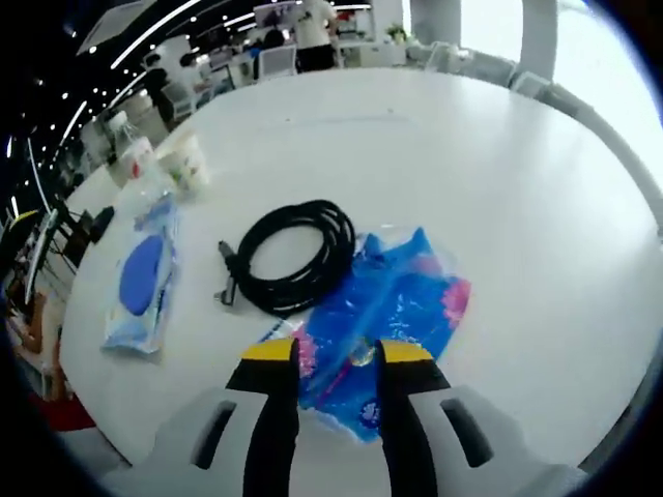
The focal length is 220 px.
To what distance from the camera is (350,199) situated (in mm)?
217

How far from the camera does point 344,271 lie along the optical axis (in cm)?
16.1

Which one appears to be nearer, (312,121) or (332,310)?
(332,310)

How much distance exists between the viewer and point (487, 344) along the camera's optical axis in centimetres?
12.1

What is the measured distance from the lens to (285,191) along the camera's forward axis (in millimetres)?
238

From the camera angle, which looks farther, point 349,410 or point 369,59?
point 369,59

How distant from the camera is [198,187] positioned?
26.4 centimetres

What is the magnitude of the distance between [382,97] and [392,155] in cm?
26.1

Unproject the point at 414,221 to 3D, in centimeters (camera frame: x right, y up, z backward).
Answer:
(7.3, 2.2, -19.3)

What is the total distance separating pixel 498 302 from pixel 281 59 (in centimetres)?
246.7

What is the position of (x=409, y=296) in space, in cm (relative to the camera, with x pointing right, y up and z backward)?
(4.7, -3.3, -13.2)

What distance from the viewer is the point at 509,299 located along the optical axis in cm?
13.6

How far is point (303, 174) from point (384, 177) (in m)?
0.096

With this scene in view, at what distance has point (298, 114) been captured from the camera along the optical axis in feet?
1.246

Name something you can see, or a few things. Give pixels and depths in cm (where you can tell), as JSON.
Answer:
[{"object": "coil", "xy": [289, 254], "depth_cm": 18.7}, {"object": "blue-disc packet", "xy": [140, 285]}, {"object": "table", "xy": [497, 156], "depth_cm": 24.8}]

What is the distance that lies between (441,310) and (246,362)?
0.117 metres

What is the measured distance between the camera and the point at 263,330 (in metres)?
0.149

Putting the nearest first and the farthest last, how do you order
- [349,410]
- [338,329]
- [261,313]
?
1. [349,410]
2. [338,329]
3. [261,313]
